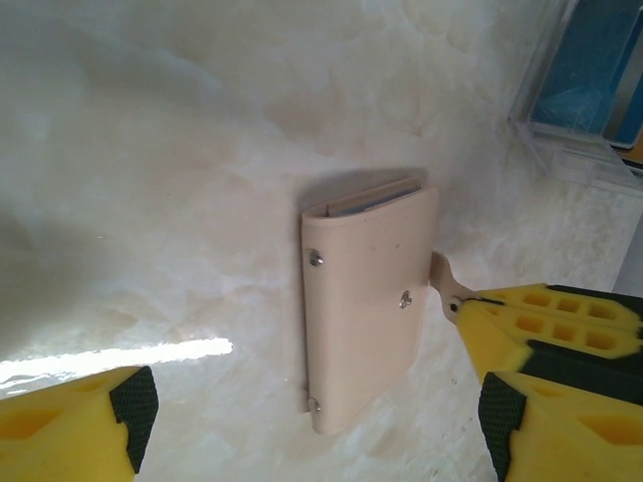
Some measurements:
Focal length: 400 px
<question>What's the distance to point (333, 193) from the camera position?
A: 29.3 centimetres
B: 8.5 centimetres
C: 15.8 centimetres</question>
<answer>C</answer>
<question>What's the depth of point (604, 419) in this frame?
A: 3.8 centimetres
B: 6.9 centimetres</question>
<answer>B</answer>
<question>Find the difference in distance from the camera, point (449, 408) versus point (15, 123).
A: 14.9 centimetres
B: 21.9 centimetres</question>
<answer>B</answer>
<question>Given point (55, 106) and point (238, 119), return the one farther from the camera.
A: point (55, 106)
B: point (238, 119)</question>
<answer>B</answer>
<question>Kindly provide the distance between point (601, 173) and point (449, 408).
A: 20.0 centimetres
B: 9.2 centimetres</question>
<answer>A</answer>
<question>Tell me the distance from the viewpoint to point (601, 173).
A: 12.2 centimetres
B: 25.9 centimetres</question>
<answer>B</answer>
<question>Checking: how far is point (238, 119) from point (15, 123)?
A: 3.1 centimetres
B: 1.7 centimetres
C: 10.4 centimetres
D: 5.7 centimetres</question>
<answer>D</answer>
